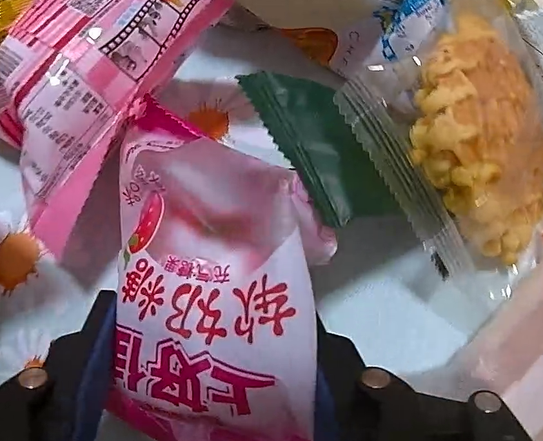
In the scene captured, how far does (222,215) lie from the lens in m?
0.103

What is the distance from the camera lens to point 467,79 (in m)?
0.118

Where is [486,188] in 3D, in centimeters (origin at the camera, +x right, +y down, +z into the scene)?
(7.5, -1.0, 12.1)

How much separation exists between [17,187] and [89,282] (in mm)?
74

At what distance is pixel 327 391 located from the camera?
0.257 ft

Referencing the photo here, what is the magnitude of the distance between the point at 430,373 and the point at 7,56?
0.672 ft

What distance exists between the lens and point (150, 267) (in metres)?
0.100

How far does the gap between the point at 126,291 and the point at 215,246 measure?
27 mm

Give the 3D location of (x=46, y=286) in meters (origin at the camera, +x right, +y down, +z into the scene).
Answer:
(-0.094, 0.030, 0.148)

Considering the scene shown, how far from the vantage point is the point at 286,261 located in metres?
0.094

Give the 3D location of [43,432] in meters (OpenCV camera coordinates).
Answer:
(-0.040, 0.040, 0.057)

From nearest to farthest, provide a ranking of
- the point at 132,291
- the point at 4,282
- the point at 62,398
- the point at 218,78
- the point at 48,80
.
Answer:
the point at 62,398, the point at 132,291, the point at 48,80, the point at 4,282, the point at 218,78

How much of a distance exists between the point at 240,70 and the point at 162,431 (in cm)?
18.0

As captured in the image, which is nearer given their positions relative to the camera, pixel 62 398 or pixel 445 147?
pixel 62 398

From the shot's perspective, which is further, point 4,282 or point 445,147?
point 4,282

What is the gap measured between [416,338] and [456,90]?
91 mm

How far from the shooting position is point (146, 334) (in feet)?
0.305

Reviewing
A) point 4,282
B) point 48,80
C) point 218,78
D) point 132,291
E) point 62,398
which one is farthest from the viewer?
point 218,78

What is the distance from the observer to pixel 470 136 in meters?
0.115

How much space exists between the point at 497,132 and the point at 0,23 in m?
0.224

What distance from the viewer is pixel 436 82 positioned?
11.9 centimetres

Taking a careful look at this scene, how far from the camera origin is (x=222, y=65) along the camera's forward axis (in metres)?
0.209
